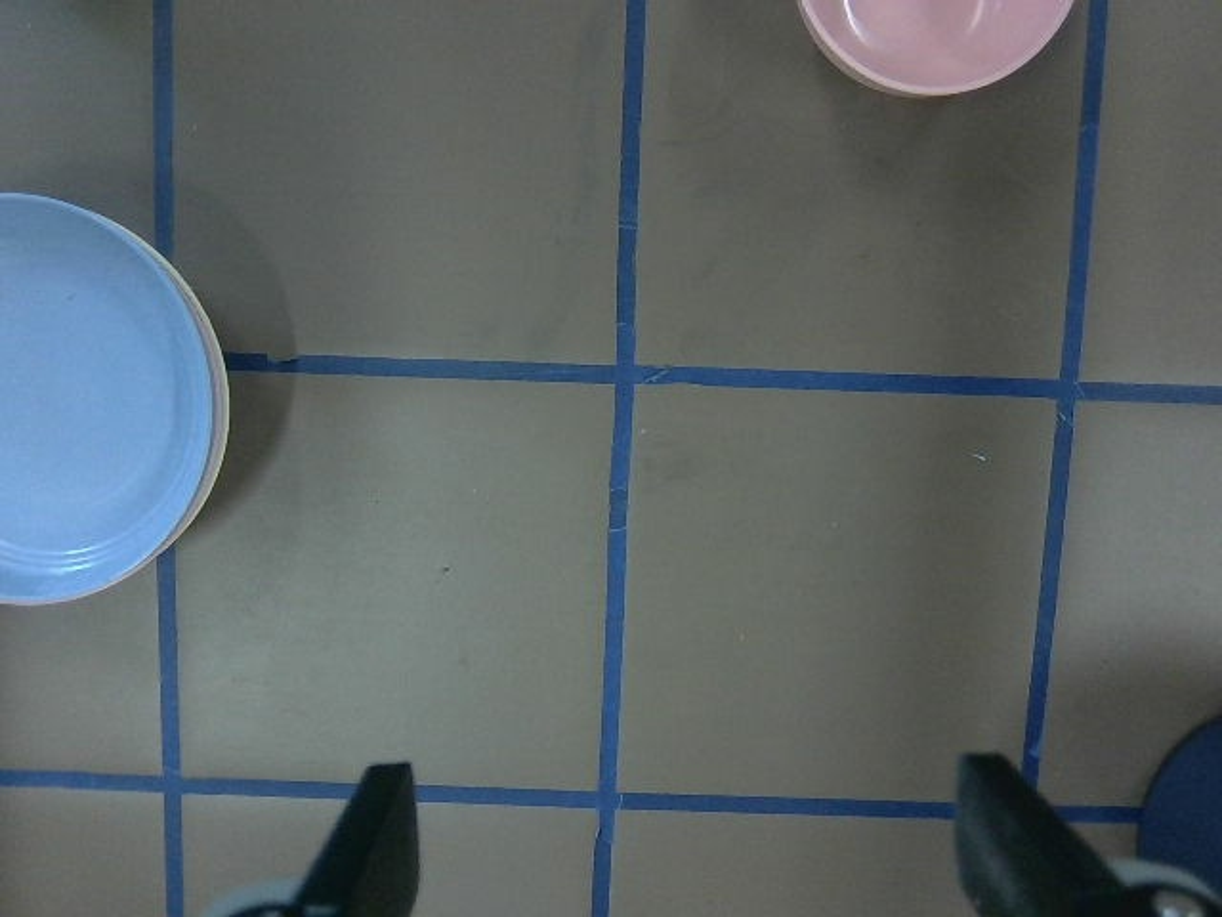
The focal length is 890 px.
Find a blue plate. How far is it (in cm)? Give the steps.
Location: (107, 396)
Opposite edges: (107, 220), (107, 585)
Span in pixels = 585 - 220 = 365 px
Physical span: about 18.1 cm
Depth = focal length * physical span / span in pixels = 890 * 18.1 / 365 = 44.1 cm
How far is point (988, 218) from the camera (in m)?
0.474
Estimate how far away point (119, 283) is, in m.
0.457
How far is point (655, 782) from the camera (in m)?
0.502
